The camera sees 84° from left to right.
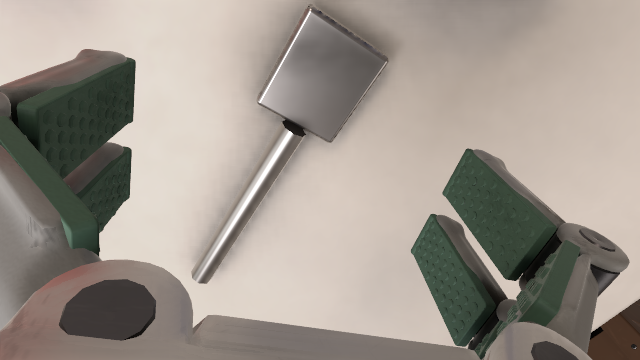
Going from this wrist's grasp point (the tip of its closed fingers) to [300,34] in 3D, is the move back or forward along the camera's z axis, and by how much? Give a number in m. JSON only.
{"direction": "forward", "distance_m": 0.052}

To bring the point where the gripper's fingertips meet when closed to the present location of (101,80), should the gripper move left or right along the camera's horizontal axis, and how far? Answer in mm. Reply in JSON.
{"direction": "left", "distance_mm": 46}

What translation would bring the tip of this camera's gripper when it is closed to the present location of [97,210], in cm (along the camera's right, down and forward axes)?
(-5.7, 1.2, -2.5)

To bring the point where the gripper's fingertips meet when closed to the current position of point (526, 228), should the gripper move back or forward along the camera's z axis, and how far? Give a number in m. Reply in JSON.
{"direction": "back", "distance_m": 0.034}

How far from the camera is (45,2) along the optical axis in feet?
0.583

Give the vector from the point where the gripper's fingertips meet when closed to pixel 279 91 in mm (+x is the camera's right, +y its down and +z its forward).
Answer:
(-14, -46, 67)

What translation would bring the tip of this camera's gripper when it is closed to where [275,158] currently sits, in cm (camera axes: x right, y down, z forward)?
(-1.8, -0.9, 7.8)

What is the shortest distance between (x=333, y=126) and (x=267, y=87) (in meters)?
0.044

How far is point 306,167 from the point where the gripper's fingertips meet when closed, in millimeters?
107

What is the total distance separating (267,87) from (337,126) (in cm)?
4.6

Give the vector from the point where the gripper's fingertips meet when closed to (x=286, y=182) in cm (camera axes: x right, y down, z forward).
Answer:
(-1.5, 0.5, 11.1)

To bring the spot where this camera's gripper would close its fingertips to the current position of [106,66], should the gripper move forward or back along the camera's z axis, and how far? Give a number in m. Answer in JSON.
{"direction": "back", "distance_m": 0.036}

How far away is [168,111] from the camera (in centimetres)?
21.0

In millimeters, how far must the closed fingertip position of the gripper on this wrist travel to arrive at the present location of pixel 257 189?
94

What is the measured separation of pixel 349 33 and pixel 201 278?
7.62 inches

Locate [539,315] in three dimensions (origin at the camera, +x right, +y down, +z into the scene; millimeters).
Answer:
(38, 24, 62)

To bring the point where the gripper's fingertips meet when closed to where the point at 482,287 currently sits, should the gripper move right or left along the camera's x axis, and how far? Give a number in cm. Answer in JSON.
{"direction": "right", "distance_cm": 5.9}

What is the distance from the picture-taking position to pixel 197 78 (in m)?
0.202

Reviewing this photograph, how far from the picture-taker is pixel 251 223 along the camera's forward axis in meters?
0.256

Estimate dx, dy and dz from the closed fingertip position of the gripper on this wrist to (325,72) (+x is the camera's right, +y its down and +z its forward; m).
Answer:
(0.011, -0.055, 0.062)
